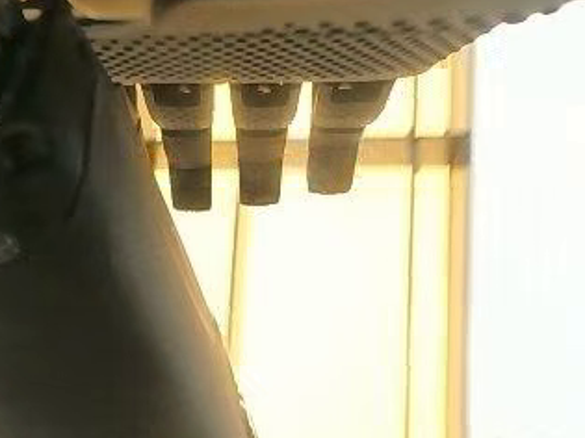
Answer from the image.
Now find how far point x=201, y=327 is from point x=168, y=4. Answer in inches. approx 1.6 in
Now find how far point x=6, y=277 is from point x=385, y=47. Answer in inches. approx 2.3 in
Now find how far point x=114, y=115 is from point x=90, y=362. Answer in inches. approx 1.2 in
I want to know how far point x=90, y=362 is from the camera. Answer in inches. The depth is 2.6 in.
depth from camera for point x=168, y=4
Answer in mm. Looks like 64 mm.
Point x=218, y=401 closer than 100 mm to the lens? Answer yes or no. yes
